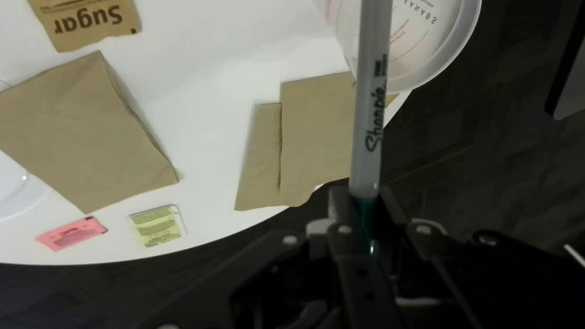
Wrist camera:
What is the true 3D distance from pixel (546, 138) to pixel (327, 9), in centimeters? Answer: approximately 257.6 cm
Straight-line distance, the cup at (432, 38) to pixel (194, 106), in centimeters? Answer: approximately 21.4 cm
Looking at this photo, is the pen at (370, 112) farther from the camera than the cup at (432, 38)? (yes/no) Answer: no
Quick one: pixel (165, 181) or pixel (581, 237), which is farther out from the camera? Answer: pixel (581, 237)
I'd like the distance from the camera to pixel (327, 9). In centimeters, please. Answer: approximately 28.1 cm
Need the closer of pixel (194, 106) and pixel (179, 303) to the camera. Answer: pixel (179, 303)
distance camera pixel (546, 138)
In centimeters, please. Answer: approximately 236.5 cm
